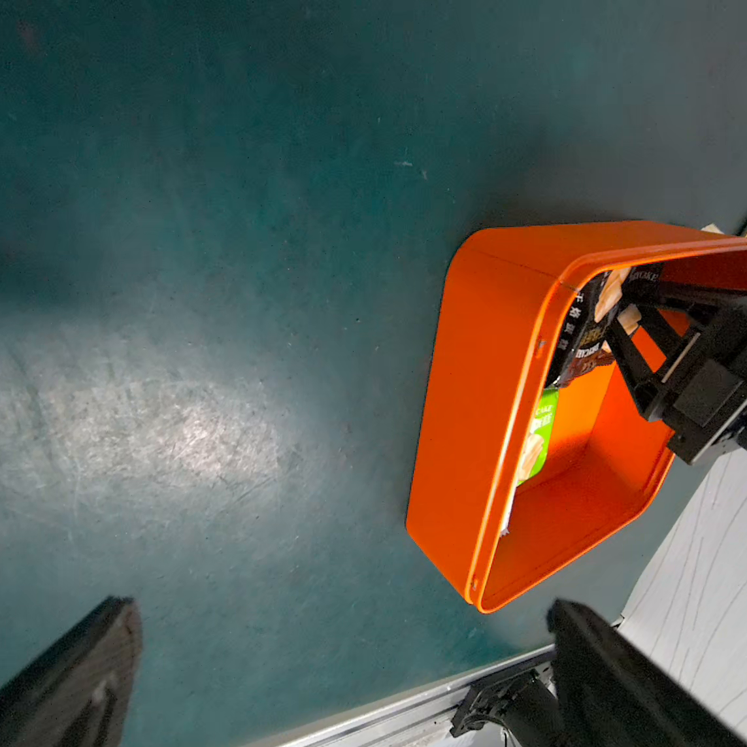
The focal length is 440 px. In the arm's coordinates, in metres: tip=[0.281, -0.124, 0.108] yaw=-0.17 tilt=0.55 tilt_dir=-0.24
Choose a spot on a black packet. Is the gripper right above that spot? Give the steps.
Black packet: at (585, 342)
Going straight down, the gripper lands at: (213, 412)
Gap right in the picture: about 0.187 m
Gap up in the picture: about -0.004 m
Picture right, in the arm's axes = (cos(yaw), sin(yaw)) = (cos(-0.17), sin(-0.17)) = (0.986, -0.169)
Picture up, in the arm's axes = (-sin(yaw), cos(yaw)) = (0.169, 0.986)
Move = gap right * picture right + gap up * picture up = 0.187 * (0.986, -0.169) + (-0.004) * (0.169, 0.986) = (0.184, -0.036) m
Goal = tip + move = (0.281, -0.124) + (0.184, -0.036) = (0.465, -0.160) m
Length of the move = sqrt(0.184^2 + (-0.036)^2) = 0.187 m
Lined up (within 0.02 m)? 0.187 >= 0.02, so no
